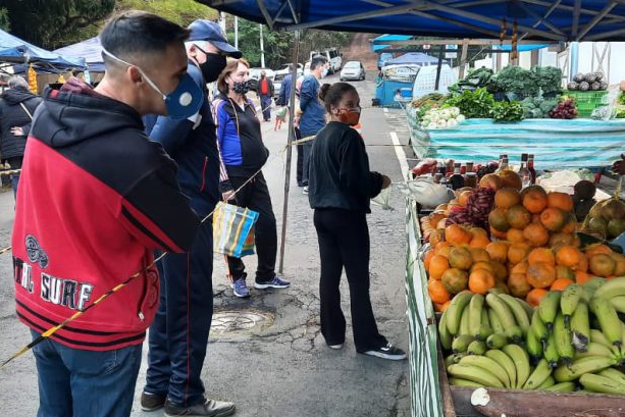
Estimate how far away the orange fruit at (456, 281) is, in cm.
303.8
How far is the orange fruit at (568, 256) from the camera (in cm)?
302.1
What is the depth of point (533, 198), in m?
3.488
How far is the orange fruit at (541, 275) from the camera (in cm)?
293.2
